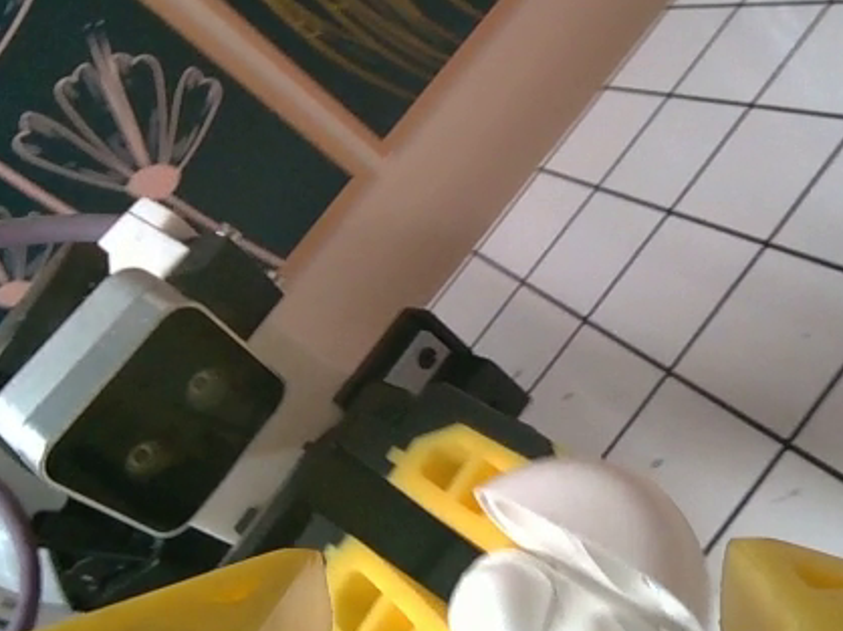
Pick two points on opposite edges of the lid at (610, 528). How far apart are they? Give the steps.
Actual size ≈ 1.8 cm
Endpoints: (585, 574), (640, 476)
Apparent size = √((640 - 585)² + (574 - 476)²) = 112 px
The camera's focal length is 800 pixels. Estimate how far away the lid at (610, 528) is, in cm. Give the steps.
Depth = focal length · actual size / apparent size = 800 · 1.8 / 112 = 12.9 cm
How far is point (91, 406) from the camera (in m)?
0.14
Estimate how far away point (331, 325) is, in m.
0.79
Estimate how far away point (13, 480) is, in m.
0.27
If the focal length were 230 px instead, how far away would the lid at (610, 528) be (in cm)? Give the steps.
Depth = focal length · actual size / apparent size = 230 · 1.8 / 112 = 3.7 cm
